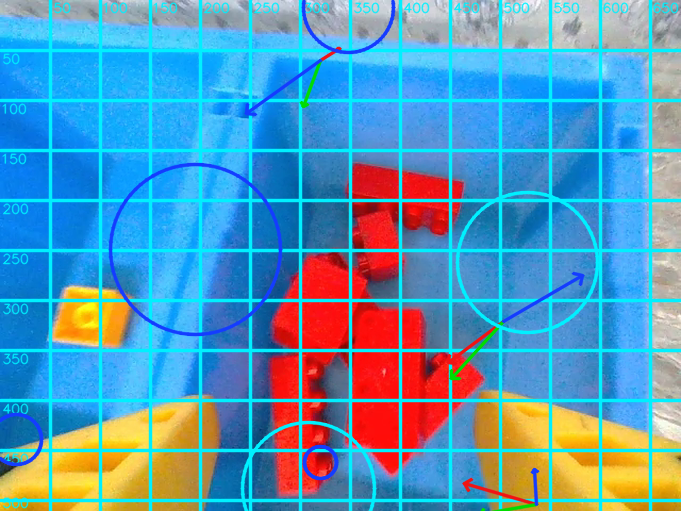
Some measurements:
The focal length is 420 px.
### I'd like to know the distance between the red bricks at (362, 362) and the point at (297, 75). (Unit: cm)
13.1 cm

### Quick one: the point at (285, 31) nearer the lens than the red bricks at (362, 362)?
no

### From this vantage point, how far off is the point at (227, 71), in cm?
17.0 cm

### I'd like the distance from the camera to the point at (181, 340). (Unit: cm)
14.0 cm

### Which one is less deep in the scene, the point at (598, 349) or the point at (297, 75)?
the point at (598, 349)

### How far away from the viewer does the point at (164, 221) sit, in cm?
27.5 cm

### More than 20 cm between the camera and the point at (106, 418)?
yes

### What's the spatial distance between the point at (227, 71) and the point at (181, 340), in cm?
10.9 cm

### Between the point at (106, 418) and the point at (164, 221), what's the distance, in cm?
12.5 cm

